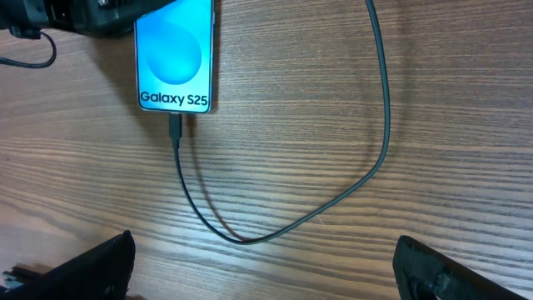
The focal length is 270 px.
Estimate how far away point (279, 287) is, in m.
0.277
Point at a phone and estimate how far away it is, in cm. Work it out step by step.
Location: (175, 29)
Opposite edges: (136, 56), (211, 56)
Size in the image = 211 − 136 = 75 px
Actual size ≈ 7.2 cm
Distance from the camera = focal length × actual size ÷ size in the image = 270 × 7.2 ÷ 75 = 25.9 cm
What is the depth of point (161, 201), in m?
0.311
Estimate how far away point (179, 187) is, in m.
0.296
